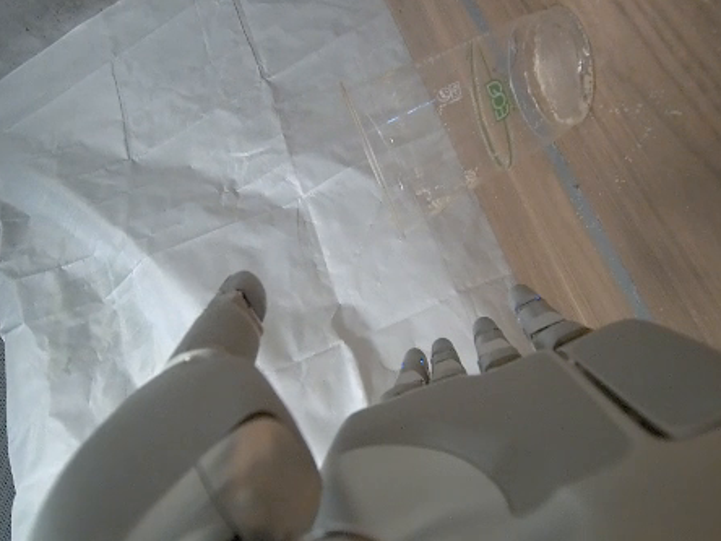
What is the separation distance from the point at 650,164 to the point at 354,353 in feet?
1.305

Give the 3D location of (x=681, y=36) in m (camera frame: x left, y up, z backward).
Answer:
(-0.119, 0.080, -0.130)

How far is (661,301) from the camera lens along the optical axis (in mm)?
195

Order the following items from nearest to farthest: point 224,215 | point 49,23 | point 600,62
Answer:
point 600,62 → point 224,215 → point 49,23

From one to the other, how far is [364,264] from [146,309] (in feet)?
1.251

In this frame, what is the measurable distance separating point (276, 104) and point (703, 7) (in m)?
0.656

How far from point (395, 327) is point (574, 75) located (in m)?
0.362

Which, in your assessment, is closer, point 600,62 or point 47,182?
point 600,62

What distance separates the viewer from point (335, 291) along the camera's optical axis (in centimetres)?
54.7

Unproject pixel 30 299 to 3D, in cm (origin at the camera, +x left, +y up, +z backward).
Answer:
(59.3, -5.0, -68.6)

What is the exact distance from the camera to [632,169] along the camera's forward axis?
18.1 cm

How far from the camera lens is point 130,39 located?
846mm

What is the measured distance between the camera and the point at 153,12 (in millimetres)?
842

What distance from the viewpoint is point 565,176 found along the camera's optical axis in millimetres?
253

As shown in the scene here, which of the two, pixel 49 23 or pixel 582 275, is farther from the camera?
pixel 49 23

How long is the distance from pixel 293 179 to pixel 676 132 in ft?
1.782

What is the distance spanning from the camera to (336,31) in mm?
696

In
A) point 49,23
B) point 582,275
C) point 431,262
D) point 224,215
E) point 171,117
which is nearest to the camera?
point 582,275

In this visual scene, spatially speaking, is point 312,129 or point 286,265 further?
point 312,129

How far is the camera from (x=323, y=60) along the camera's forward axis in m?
0.688

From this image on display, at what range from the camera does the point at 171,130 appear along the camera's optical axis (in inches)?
29.41

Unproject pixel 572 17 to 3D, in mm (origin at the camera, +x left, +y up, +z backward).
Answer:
(-110, 120, -185)

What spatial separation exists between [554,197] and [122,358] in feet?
2.254
